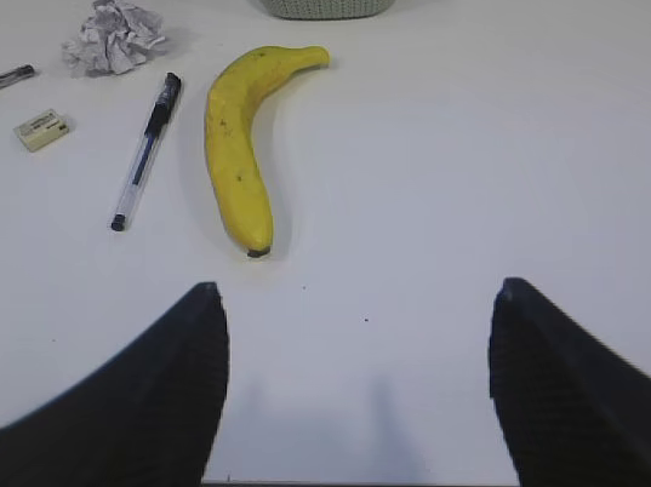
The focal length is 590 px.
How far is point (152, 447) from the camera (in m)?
0.08
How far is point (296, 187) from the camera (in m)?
0.42
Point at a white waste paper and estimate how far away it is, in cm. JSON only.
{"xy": [118, 39], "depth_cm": 48.8}
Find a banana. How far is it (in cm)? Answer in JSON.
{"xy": [263, 69], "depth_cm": 45.5}
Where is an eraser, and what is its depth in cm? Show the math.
Pixel: (47, 126)
Edge pixels: (35, 118), (49, 143)
Apparent span = sqrt((49 - 35)^2 + (143 - 118)^2) = 29 px
True span: about 2.2 cm
Depth = focal length * true span / apparent span = 590 * 2.2 / 29 = 44.8 cm
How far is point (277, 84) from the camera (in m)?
0.47
